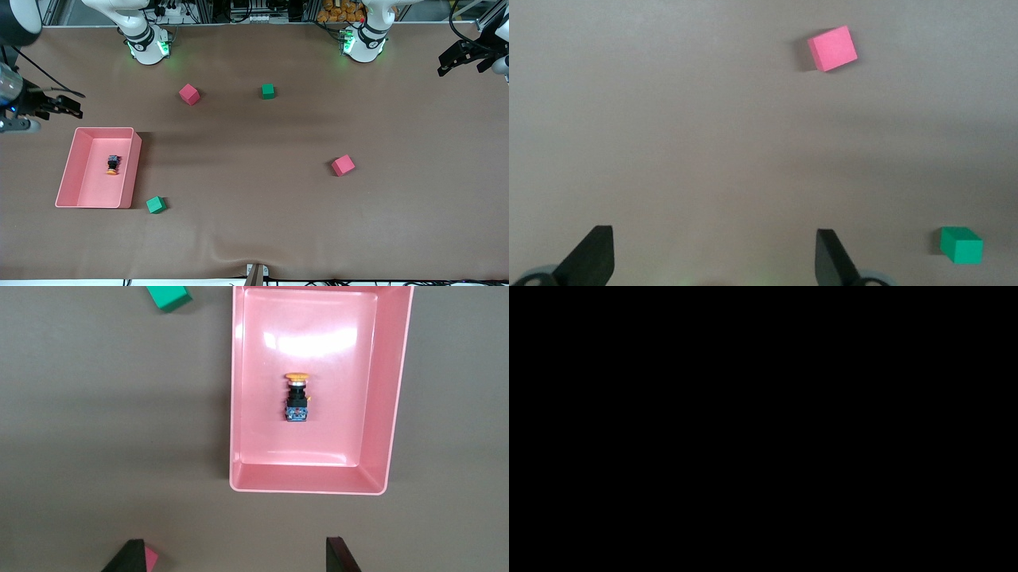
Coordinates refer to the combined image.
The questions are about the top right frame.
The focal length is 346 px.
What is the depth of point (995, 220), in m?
0.679
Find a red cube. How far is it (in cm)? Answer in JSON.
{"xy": [831, 48], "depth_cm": 57.5}
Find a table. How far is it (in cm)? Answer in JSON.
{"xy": [714, 237], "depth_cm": 71.6}
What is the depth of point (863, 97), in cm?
64.6
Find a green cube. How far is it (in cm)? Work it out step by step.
Position in the image: (962, 244)
Edges: (961, 226), (961, 264)
Apparent span = 264 - 226 = 38 px
True span ~ 7.1 cm
Depth = focal length * true span / apparent span = 346 * 7.1 / 38 = 64.6 cm
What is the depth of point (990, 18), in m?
0.608
